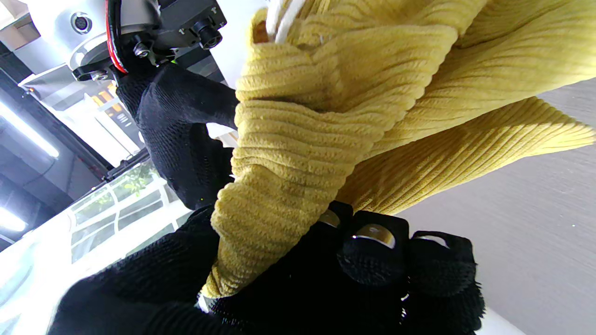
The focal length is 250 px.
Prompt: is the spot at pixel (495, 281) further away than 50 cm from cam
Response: no

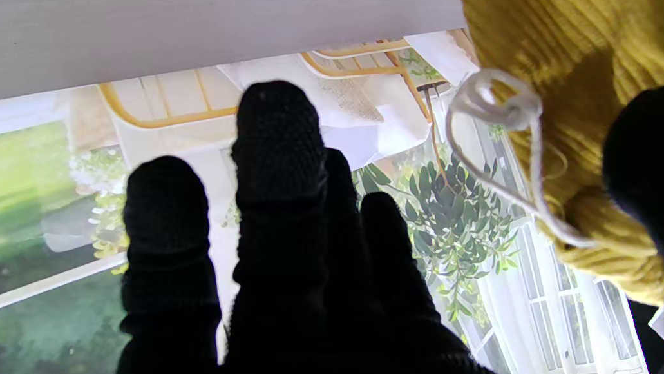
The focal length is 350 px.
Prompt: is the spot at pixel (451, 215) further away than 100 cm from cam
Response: no

